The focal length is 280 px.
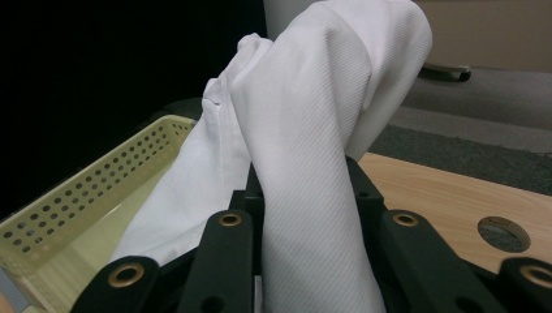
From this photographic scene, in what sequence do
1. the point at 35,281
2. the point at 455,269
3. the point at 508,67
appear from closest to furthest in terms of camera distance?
the point at 455,269 → the point at 35,281 → the point at 508,67

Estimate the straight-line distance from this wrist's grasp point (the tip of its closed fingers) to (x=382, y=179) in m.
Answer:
0.344

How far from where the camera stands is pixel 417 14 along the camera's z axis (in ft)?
0.365

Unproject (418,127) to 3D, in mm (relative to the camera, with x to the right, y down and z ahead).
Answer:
(754, -153, 1486)

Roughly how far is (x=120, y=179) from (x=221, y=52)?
126.2 centimetres

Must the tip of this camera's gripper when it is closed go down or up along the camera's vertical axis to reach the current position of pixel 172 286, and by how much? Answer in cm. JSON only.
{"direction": "down", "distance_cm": 2.4}

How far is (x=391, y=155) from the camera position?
1352 mm

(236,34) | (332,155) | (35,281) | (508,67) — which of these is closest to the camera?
(332,155)

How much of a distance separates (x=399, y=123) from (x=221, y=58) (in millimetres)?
1033

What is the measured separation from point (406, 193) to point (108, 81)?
1391mm

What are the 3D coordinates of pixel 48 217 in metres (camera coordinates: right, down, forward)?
(-0.299, 0.080, 0.371)

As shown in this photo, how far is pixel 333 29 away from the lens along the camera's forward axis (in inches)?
3.73

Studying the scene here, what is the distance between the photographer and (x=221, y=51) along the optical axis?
1.548 meters

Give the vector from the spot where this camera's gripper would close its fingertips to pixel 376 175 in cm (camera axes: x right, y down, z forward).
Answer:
(14.5, 2.3, 31.6)

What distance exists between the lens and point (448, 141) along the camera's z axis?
1.369 meters

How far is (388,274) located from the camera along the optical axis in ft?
0.219

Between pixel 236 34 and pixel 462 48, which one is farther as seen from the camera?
pixel 236 34

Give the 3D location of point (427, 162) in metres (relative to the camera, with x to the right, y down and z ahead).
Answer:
(0.692, 0.028, 1.283)

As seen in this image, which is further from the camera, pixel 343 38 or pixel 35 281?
pixel 35 281

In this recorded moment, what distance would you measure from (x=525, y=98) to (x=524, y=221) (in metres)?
1.671

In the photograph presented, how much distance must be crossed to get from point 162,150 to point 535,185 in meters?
1.377

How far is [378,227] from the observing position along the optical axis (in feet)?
0.250

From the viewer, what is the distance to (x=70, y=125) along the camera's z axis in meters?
1.255

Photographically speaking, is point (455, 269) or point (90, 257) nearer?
point (455, 269)

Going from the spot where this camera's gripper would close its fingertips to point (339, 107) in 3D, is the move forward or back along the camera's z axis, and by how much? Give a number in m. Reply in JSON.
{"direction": "back", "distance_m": 0.019}

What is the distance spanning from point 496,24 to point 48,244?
153.0 centimetres

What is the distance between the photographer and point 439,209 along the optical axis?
36.8 centimetres
